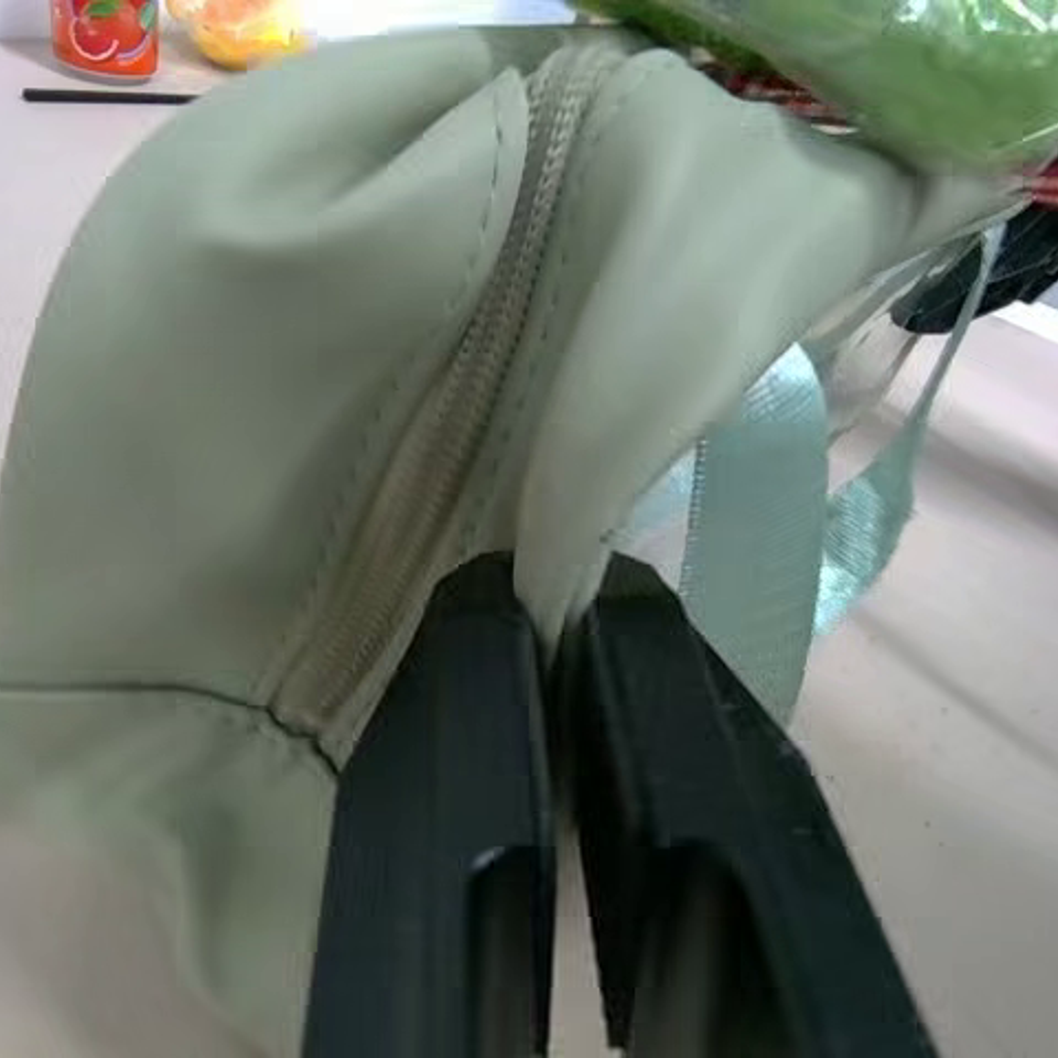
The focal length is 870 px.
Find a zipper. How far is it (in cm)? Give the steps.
Position in the image: (393, 567)
Edges: (320, 731), (601, 46)
Size in pixels = √((601 − 320)² + (731 − 46)²) = 740 px
True size ≈ 8.9 cm
Distance = focal length × true size / size in pixels = 870 × 8.9 / 740 = 10.5 cm
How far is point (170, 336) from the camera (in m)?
0.098
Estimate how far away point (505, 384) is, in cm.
9.5
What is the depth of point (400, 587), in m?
0.107
